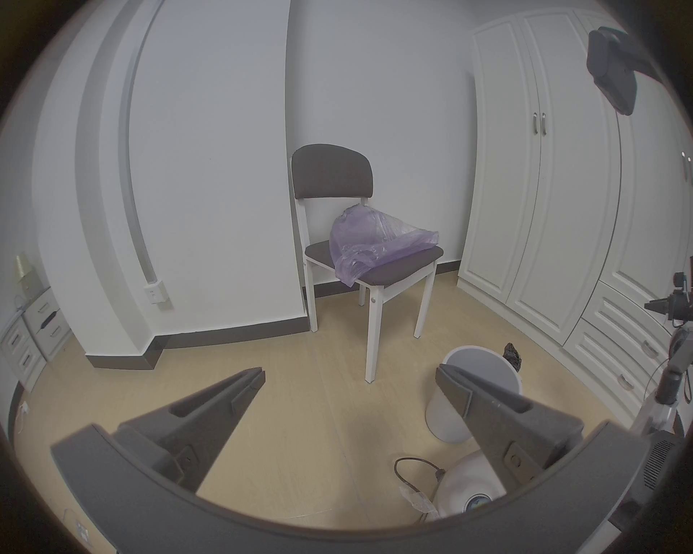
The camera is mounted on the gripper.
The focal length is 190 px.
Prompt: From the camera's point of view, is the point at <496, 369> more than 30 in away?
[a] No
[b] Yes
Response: a

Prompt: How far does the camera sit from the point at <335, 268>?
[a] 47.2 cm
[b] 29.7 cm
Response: a

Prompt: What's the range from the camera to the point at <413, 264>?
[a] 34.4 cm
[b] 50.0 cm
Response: b

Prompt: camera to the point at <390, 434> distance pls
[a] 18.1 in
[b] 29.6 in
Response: a

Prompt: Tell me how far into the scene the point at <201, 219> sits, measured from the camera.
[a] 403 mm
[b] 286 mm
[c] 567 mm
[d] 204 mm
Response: c

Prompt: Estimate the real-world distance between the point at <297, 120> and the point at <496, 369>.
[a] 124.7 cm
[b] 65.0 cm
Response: a

